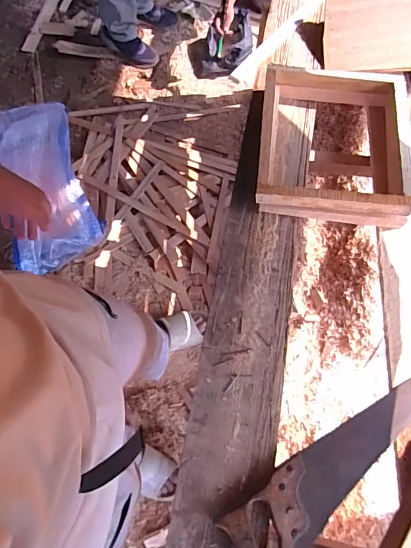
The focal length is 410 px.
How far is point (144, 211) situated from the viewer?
1499 millimetres

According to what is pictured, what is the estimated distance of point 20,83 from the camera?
1.763m

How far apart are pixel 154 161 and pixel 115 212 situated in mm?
261

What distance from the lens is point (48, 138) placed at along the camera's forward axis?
142.5 cm

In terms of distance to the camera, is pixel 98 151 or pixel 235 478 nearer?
pixel 235 478

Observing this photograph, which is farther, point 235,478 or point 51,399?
point 235,478

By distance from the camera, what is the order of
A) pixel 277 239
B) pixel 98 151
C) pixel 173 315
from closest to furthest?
pixel 277 239
pixel 173 315
pixel 98 151

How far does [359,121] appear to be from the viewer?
1.157 m

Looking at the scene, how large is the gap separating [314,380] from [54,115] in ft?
4.017

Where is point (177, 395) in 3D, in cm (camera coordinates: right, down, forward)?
(-8.4, 37.7, 129.6)

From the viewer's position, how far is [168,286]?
4.744 ft

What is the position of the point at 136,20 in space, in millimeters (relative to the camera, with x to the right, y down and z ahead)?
(-297, -1090, 1714)

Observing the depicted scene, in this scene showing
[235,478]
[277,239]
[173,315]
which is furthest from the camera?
[173,315]

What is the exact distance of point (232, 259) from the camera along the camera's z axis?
797mm

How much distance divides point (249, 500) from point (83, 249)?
104.6 cm

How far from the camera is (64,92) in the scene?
173.5 cm

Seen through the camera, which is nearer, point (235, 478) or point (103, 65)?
point (235, 478)

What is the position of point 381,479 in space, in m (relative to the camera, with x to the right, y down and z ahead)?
(0.461, 0.536, 1.060)

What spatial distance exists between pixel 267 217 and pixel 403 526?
56.4cm

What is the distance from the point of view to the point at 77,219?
1425mm

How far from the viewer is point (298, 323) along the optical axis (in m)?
1.199

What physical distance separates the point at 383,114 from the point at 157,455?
3.630 ft

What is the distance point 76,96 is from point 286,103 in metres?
1.174
